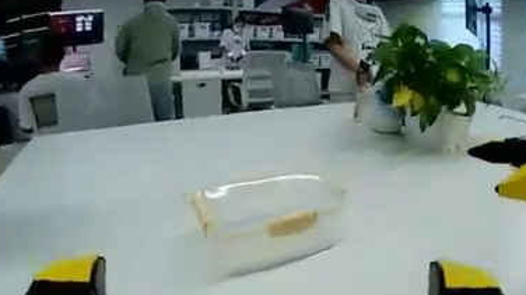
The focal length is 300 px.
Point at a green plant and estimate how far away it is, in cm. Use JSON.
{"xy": [428, 76], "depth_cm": 64.8}
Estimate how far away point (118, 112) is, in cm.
126.8
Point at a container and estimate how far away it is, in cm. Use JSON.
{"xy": [260, 225], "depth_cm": 30.9}
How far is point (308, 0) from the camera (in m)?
5.732
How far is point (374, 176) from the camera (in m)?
0.575
